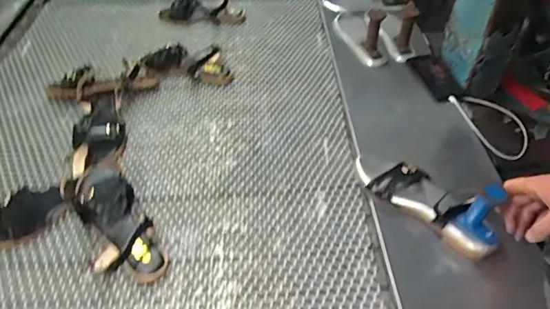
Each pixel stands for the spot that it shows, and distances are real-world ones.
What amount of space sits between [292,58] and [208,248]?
554 mm

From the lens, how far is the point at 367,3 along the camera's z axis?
3.945ft

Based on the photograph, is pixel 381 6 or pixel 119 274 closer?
pixel 119 274

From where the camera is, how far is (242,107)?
0.96 m

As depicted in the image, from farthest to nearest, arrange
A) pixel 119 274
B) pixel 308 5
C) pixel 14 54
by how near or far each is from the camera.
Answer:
1. pixel 308 5
2. pixel 14 54
3. pixel 119 274

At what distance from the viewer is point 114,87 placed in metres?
0.95

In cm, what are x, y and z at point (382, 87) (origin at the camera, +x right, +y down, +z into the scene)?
(25.2, -15.7, 102.4)

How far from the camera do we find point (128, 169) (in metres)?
0.83

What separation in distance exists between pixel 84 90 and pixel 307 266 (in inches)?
23.73

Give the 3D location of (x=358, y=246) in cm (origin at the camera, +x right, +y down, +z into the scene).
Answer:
(13.1, 14.5, 69.1)

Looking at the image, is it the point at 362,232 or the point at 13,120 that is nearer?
the point at 362,232

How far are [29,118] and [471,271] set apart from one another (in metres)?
0.90

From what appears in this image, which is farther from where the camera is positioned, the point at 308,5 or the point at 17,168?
the point at 308,5

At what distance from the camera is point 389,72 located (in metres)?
1.03

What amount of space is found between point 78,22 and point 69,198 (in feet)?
2.28

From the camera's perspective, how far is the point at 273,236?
71.5 centimetres

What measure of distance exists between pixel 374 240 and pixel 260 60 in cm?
56.3

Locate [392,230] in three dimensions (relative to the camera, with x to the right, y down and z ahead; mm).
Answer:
(190, 123, 709)

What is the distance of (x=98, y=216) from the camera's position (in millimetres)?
696

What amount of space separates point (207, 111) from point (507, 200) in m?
0.60

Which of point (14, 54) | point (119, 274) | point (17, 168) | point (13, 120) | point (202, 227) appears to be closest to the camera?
point (119, 274)

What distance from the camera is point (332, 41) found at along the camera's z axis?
110.7cm

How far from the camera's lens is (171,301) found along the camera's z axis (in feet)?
2.11
